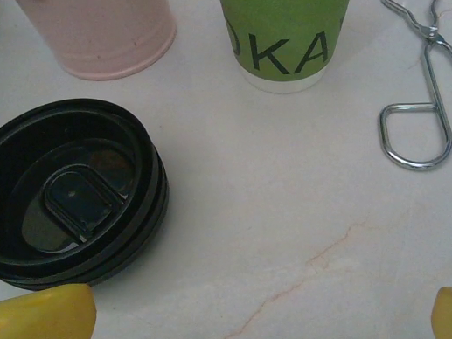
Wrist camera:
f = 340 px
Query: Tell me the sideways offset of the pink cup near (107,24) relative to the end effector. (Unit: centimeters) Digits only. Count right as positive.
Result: -9.4
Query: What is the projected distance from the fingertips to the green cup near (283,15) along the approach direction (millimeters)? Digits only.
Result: 116
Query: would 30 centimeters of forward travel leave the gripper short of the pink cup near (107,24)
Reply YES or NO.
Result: NO
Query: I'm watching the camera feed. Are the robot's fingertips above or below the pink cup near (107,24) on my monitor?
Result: below
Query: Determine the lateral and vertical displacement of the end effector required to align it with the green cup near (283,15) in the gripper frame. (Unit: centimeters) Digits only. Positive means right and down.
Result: [0.9, -6.9]
